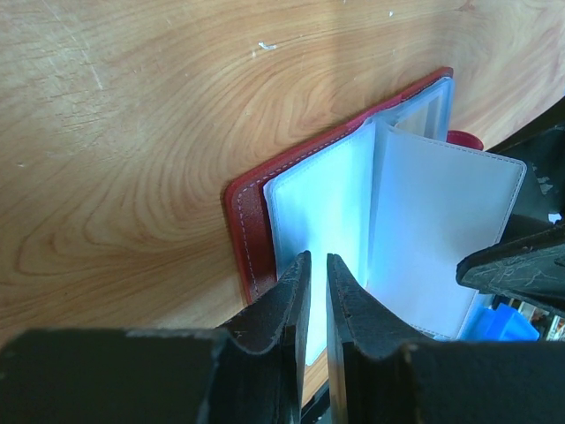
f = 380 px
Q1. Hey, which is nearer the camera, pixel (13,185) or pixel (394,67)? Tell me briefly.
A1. Pixel (13,185), I think.

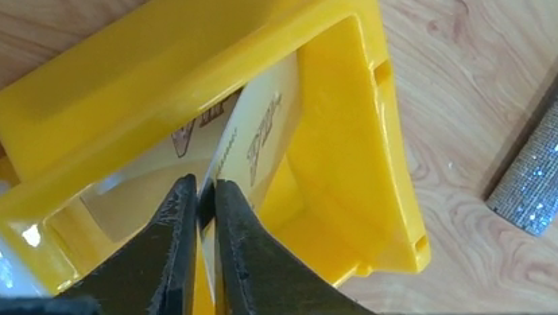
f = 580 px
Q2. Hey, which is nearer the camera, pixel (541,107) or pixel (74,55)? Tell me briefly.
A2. Pixel (74,55), I think.

